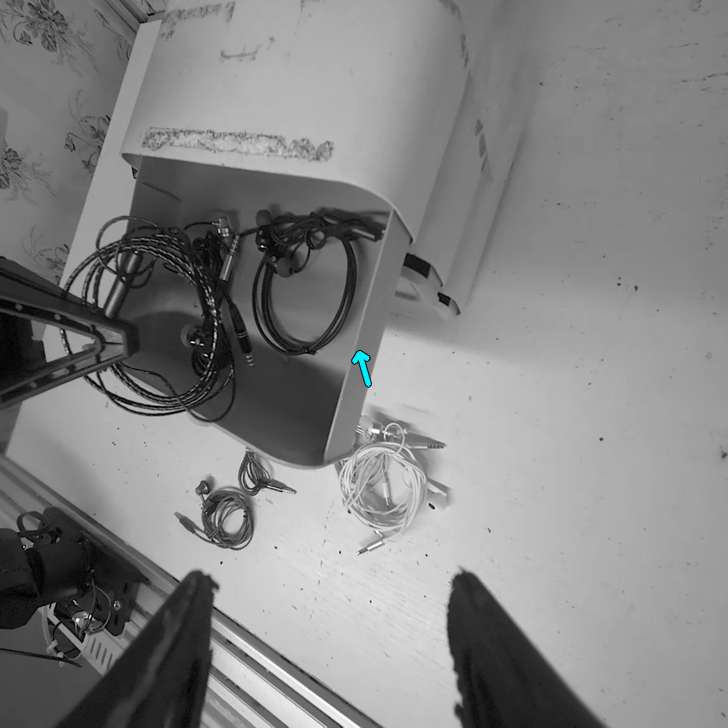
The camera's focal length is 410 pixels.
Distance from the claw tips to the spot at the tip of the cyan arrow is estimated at 5 in.
